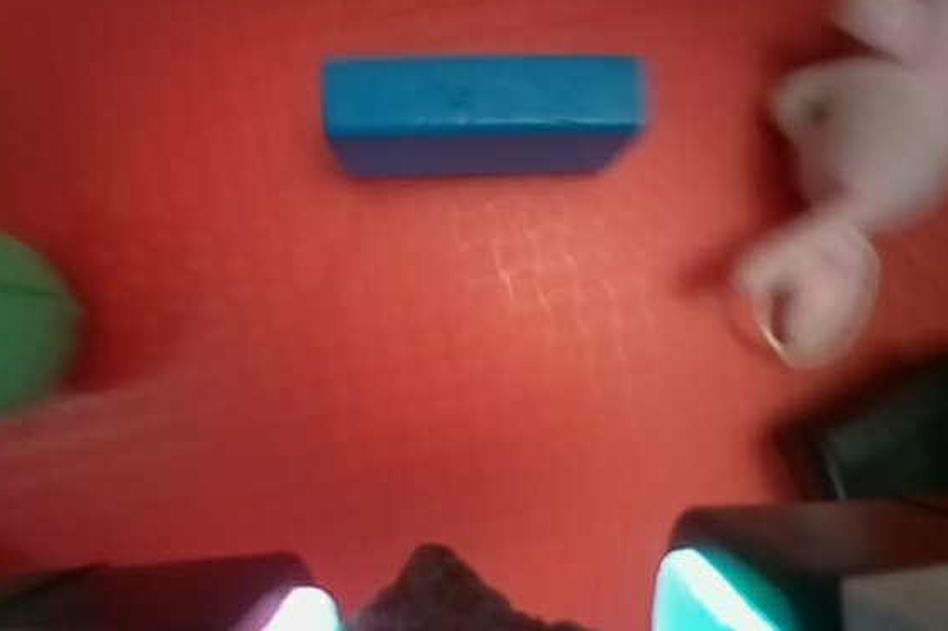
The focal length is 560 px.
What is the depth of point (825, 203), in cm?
11.5
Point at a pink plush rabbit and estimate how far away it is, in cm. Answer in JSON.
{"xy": [889, 124], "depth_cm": 10.5}
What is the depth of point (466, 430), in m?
0.137
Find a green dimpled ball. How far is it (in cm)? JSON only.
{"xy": [27, 305], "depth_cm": 10.4}
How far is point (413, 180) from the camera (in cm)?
13.1
